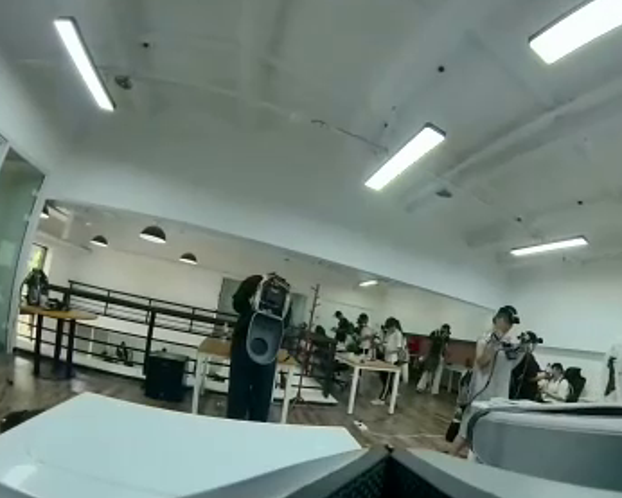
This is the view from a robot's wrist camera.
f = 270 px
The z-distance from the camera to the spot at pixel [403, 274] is 4.080 m.
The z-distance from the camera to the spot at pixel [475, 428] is 0.074 m.
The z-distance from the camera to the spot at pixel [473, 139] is 2.653 m.
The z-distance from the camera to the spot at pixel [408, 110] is 2.727 m.
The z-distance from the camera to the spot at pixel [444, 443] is 2.165 m.
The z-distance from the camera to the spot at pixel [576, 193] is 2.370 m.
